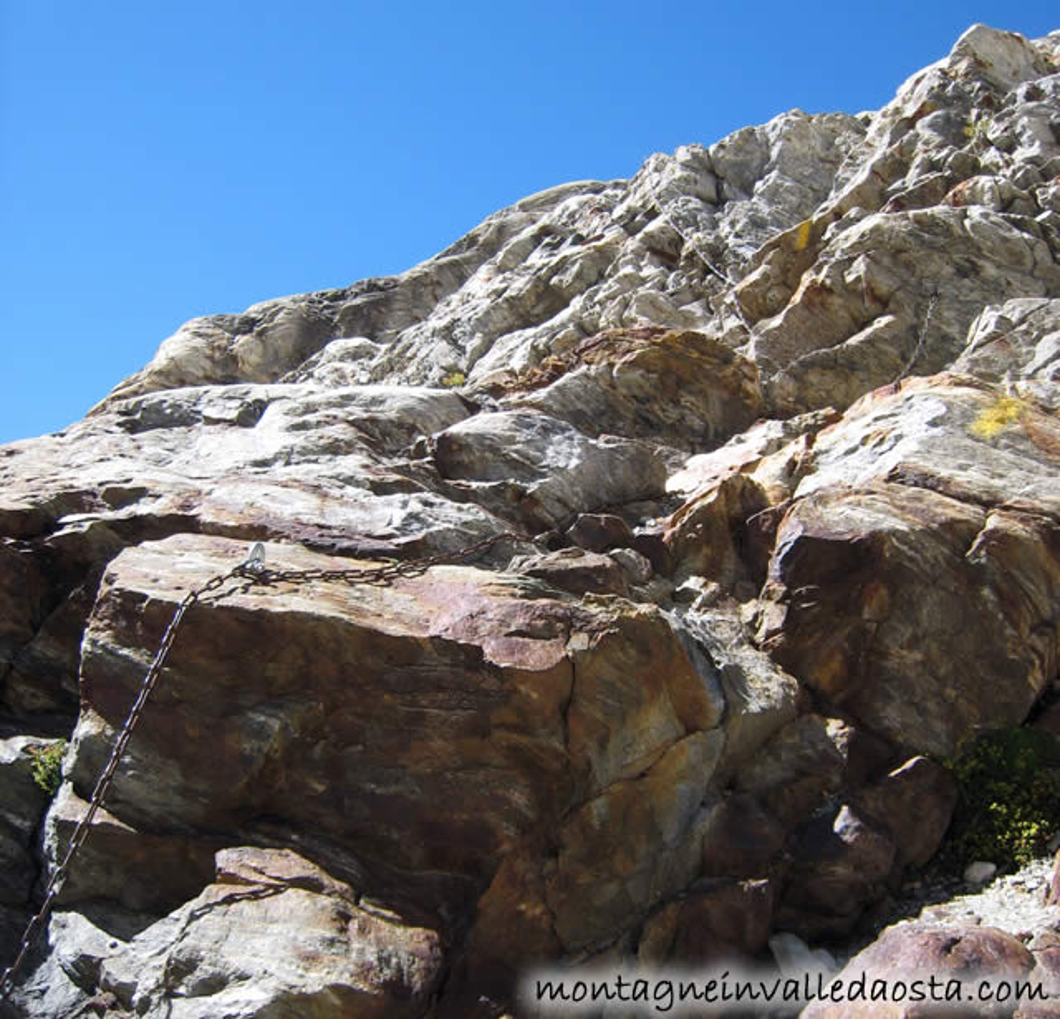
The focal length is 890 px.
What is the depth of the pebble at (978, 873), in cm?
997.7
